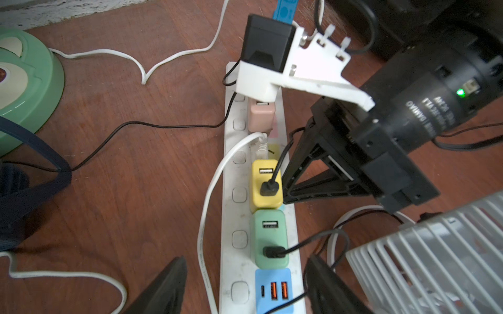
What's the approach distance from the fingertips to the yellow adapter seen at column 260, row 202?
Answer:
50 mm
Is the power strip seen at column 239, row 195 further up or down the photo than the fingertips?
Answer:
up
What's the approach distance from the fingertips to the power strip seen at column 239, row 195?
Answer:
87 mm
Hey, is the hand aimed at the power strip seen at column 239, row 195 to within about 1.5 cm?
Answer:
nope
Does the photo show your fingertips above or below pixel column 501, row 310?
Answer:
above
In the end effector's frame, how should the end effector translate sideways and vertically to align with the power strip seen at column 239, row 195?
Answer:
left by 10 mm / down by 28 mm
